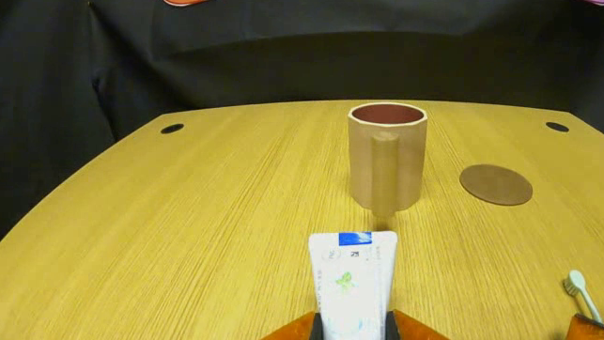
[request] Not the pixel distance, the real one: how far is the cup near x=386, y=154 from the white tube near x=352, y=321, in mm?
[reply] Roughly 149 millimetres.
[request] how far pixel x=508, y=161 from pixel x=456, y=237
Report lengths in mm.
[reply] Roughly 194 millimetres.
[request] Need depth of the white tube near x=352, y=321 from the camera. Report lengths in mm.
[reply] Roughly 121 millimetres.
